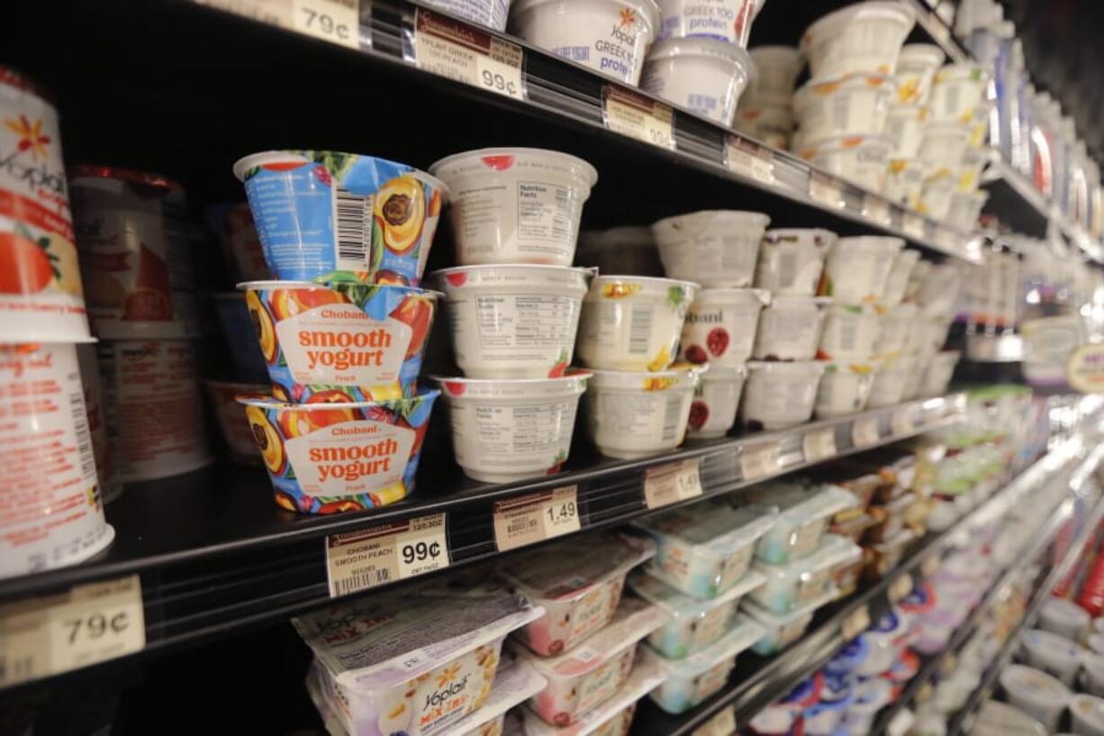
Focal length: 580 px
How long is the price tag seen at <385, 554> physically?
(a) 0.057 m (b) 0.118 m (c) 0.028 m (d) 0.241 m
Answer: a
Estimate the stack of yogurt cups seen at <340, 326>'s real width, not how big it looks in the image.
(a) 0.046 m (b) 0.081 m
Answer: b
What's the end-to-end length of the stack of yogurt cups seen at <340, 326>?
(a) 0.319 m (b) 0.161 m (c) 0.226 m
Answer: b
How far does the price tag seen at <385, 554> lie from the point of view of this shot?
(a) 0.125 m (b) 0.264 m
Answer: b
